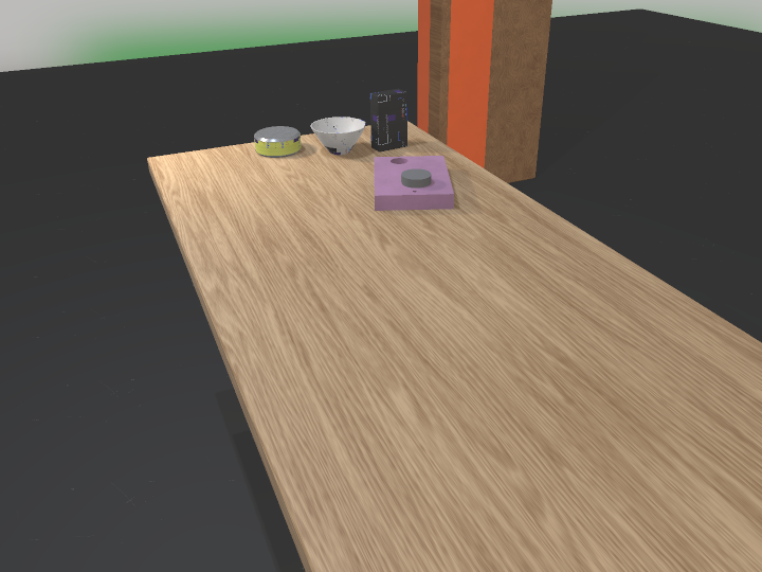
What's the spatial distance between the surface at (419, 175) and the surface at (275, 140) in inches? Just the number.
12.6

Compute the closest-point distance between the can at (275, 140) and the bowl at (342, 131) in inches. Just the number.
1.1

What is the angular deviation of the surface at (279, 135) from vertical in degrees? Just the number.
88

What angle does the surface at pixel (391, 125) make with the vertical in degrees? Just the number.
0

